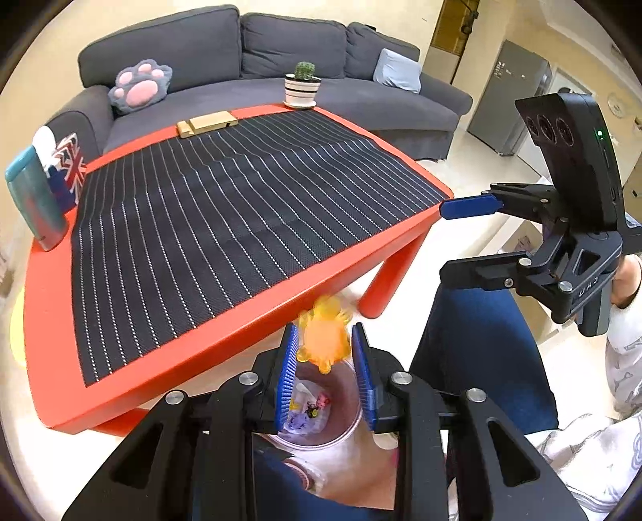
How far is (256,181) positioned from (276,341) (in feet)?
1.600

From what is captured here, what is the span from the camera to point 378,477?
0.472m

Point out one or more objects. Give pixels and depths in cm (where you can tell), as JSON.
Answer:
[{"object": "clear pinkish bin", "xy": [350, 423]}, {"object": "translucent orange turtle toy", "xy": [323, 341], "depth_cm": 11.5}]

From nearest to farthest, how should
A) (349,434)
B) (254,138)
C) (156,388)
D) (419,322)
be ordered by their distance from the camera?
(156,388) → (349,434) → (254,138) → (419,322)

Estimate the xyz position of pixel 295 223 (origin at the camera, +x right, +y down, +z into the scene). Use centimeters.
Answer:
(-3.2, -5.6, 28.3)

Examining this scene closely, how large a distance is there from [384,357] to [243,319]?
0.485 ft

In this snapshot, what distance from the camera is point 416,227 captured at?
1.082ft

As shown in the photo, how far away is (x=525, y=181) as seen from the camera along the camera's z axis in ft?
7.015

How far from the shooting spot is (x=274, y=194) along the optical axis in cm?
30.9

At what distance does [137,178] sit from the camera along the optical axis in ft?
0.972

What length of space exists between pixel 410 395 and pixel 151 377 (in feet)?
0.656

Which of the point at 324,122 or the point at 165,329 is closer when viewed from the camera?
the point at 165,329

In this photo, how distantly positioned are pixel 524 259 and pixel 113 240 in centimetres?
38.4

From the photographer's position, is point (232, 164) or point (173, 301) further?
point (232, 164)

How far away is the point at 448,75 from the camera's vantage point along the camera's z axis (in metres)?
2.287

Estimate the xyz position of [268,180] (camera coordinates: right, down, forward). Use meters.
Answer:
(-0.078, -0.130, 0.327)

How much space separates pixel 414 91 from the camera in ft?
4.448

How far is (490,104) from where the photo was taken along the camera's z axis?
213.0 cm
